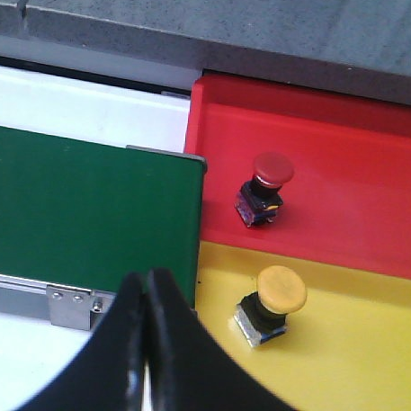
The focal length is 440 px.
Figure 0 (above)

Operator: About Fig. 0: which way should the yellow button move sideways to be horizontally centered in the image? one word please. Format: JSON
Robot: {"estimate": "left"}
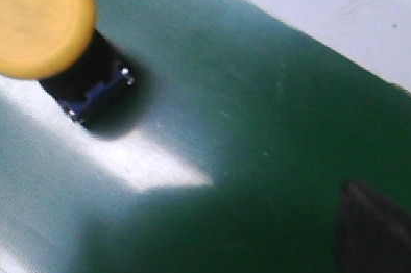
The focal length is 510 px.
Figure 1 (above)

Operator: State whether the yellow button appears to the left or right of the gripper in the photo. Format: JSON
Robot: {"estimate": "left"}
